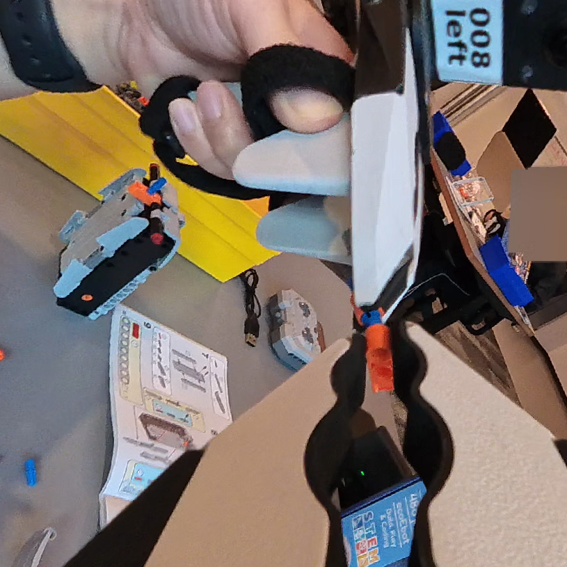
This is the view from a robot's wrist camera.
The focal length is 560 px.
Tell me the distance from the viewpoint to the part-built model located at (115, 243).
approx. 43.3 centimetres
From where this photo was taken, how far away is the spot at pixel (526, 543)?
approx. 6.7 centimetres
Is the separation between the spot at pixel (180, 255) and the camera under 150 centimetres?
yes
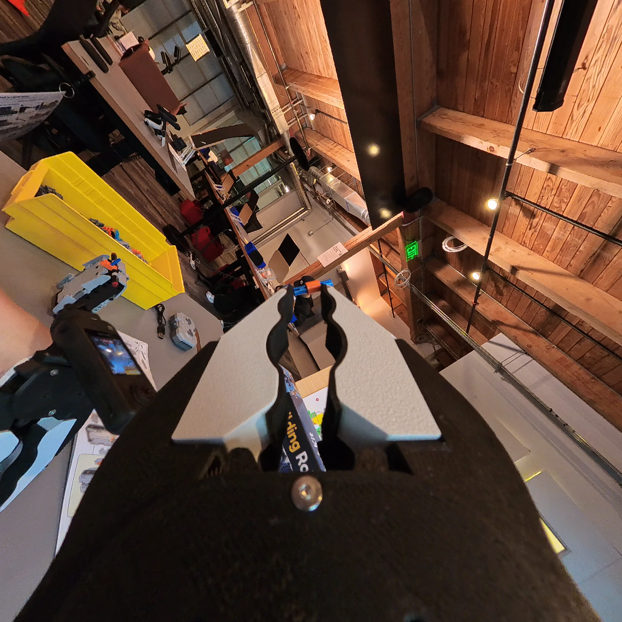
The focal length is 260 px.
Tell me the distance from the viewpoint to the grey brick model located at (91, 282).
approx. 38.9 centimetres
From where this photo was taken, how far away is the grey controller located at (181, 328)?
approx. 65.6 centimetres
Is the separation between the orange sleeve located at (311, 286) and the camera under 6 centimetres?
no
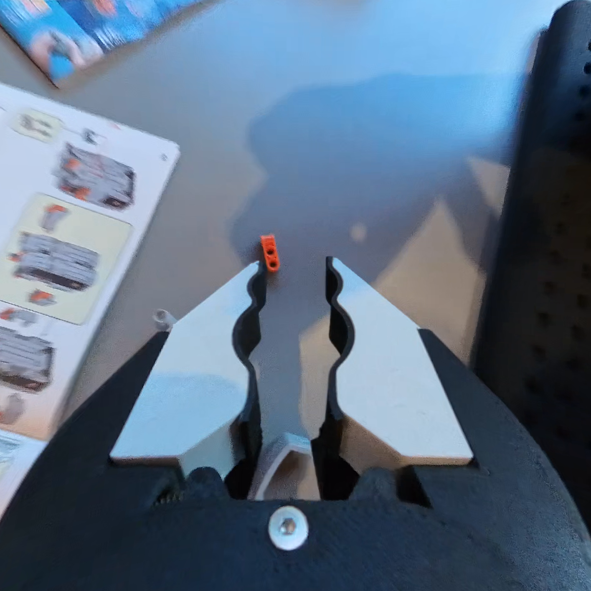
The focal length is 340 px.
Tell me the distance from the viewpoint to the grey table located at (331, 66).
approx. 24.0 centimetres
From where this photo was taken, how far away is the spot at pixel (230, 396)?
approx. 7.6 centimetres
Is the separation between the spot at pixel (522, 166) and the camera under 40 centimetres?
yes
